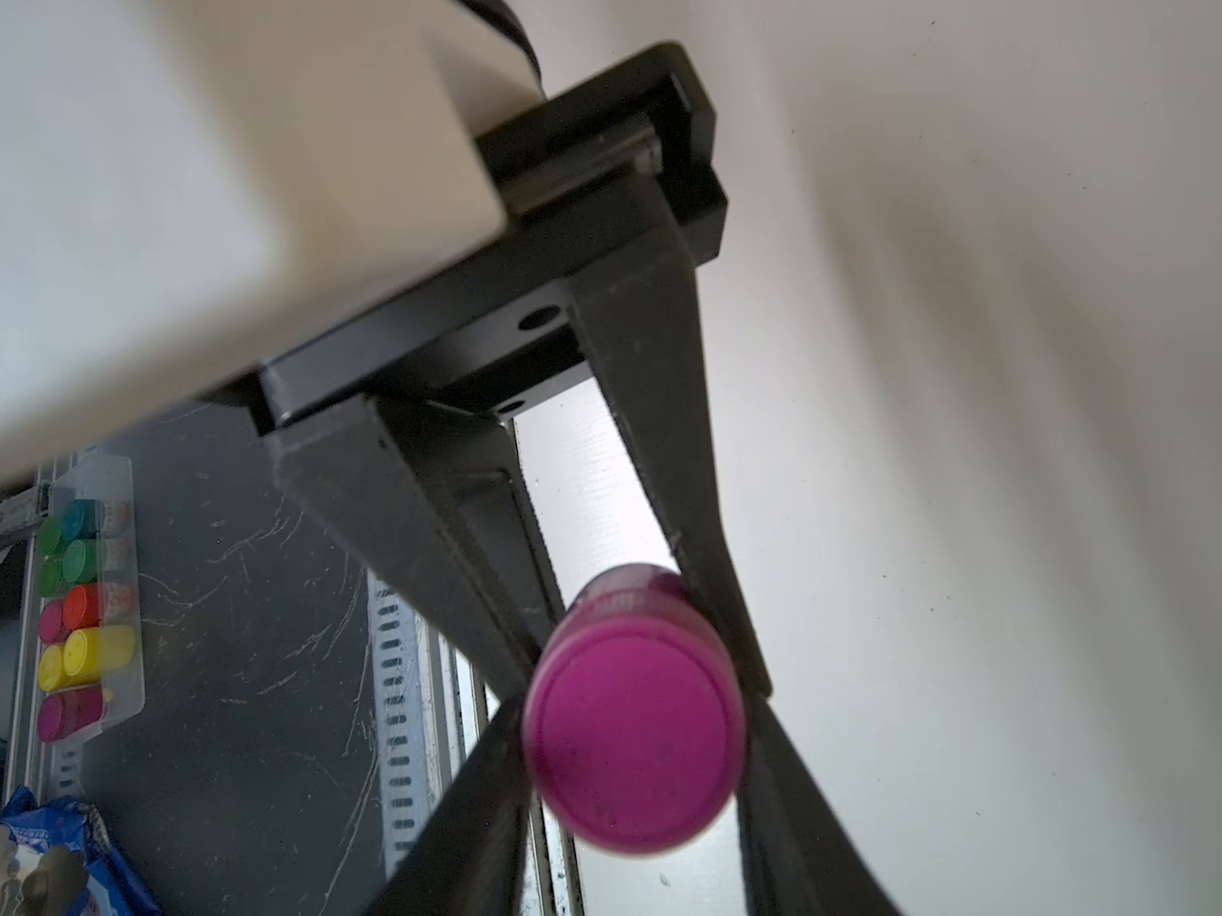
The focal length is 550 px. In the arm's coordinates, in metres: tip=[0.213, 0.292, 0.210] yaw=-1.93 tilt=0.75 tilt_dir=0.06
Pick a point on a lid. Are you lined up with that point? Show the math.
Lid: at (632, 731)
Going straight down, the gripper lands at: (620, 735)
Gap right in the image ≈ 0.007 m
Gap up in the image ≈ 0.005 m
Image right, in the arm's axes = (cos(yaw), sin(yaw)) = (cos(-1.93), sin(-1.93)) = (-0.352, -0.936)
Image up, in the arm's axes = (-sin(yaw), cos(yaw)) = (0.936, -0.352)
Move = gap right × image right + gap up × image up = 0.007 × (-0.352, -0.936) + 0.005 × (0.936, -0.352) = (0.002, -0.008) m
Goal = tip + move = (0.213, 0.292) + (0.002, -0.008) = (0.215, 0.284) m
Length of the move = √(0.002² + (-0.008)²) = 0.008 m
Lined up (within 0.02 m)? 0.008 < 0.02, so yes
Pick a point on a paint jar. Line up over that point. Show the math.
Paint jar: at (623, 595)
Going straight down, the gripper lands at: (620, 735)
Gap right in the image ≈ 0.004 m
Gap up in the image ≈ 0.023 m
Image right, in the arm's axes = (cos(yaw), sin(yaw)) = (cos(-1.93), sin(-1.93)) = (-0.352, -0.936)
Image up, in the arm's axes = (-sin(yaw), cos(yaw)) = (0.936, -0.352)
Move = gap right × image right + gap up × image up = 0.004 × (-0.352, -0.936) + 0.023 × (0.936, -0.352) = (0.020, -0.012) m
Goal = tip + move = (0.213, 0.292) + (0.020, -0.012) = (0.233, 0.280) m
Length of the move = √(0.020² + (-0.012)²) = 0.023 m
Lined up before the move (within 0.02 m)? 0.023 ≥ 0.02, so no
